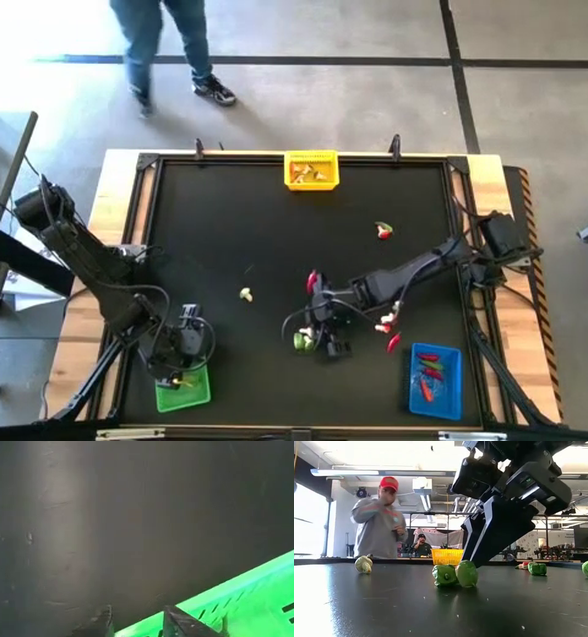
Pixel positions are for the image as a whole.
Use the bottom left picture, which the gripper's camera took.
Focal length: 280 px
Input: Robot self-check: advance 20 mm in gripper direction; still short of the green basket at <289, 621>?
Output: Yes.
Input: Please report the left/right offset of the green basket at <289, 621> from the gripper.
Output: Right 8.0 cm.
